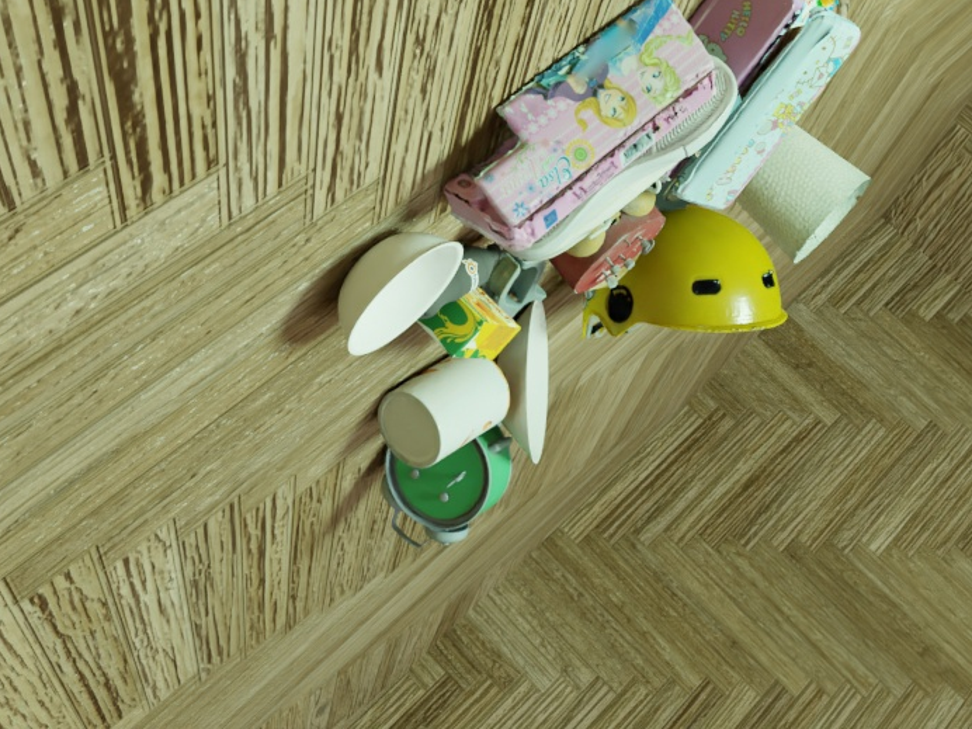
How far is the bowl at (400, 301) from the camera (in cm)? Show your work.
Edge pixels: (348, 351), (460, 244)
Real span ~ 11.3 cm
Span in the image = sqrt((460 - 348)**2 + (351 - 244)**2) = 155 px
Focal length ~ 1290 px
Depth = focal length * real span / span in the image = 1290 * 11.3 / 155 = 94.0 cm
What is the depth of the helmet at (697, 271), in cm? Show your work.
Edge pixels: (582, 316), (786, 311)
Real span ~ 21.8 cm
Span in the image = sqrt((786 - 582)**2 + (316 - 311)**2) = 204 px
Depth = focal length * real span / span in the image = 1290 * 21.8 / 204 = 137.9 cm
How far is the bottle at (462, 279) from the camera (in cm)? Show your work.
Edge pixels: (472, 245), (426, 318)
Real span ~ 7.0 cm
Span in the image = sqrt((472 - 426)**2 + (318 - 245)**2) = 86 px
Depth = focal length * real span / span in the image = 1290 * 7.0 / 86 = 105.0 cm
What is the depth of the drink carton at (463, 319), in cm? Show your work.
Edge pixels: (448, 302), (498, 356)
Real span ~ 6.4 cm
Span in the image = sqrt((498 - 448)**2 + (356 - 302)**2) = 74 px
Depth = focal length * real span / span in the image = 1290 * 6.4 / 74 = 111.6 cm
